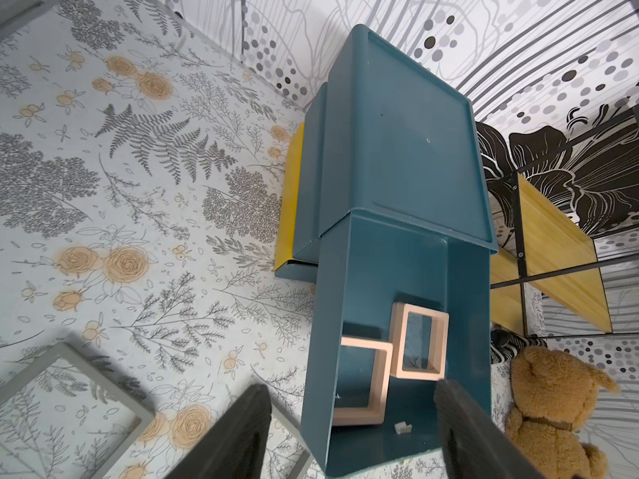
How much is the distance from pixel 114,15 to pixel 588,331, in mm? Just the number.
1155
Is pixel 177,302 nearer the camera than pixel 496,205 is?
Yes
Can you tell how far pixel 409,194 is from the camera, in mm? Just the number.
245
What's the range from the camera to pixel 114,15, in mm? Just the number.
403
Who is nearer to the camera, pixel 361,288 or pixel 257,296?
pixel 361,288
i need the depth for pixel 588,331
(in mm) Just the number.
644
